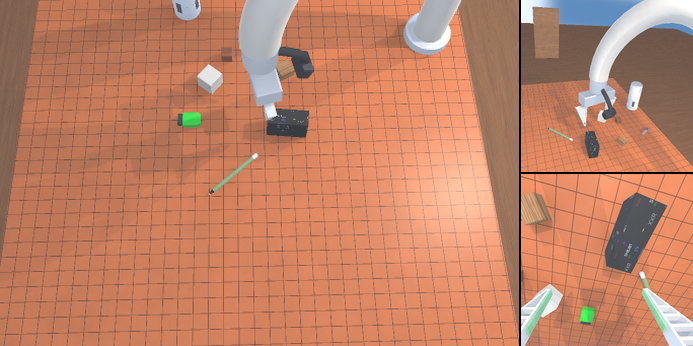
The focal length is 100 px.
Between the block at (532, 209) and the box at (632, 231), how far is it? Give it in centimetres. Tell me briefly. -> That's roughly 11.9 centimetres.
Estimate the real-world distance between the plug at (587, 315) and the surface at (621, 177). Give it in centimetres. Tell me briefly. -> Somewhere around 23.7 centimetres.
How far is the plug at (587, 315) from where the picture was taken? Give it in centimetres. Tell me briefly. -> Approximately 20.0 centimetres.
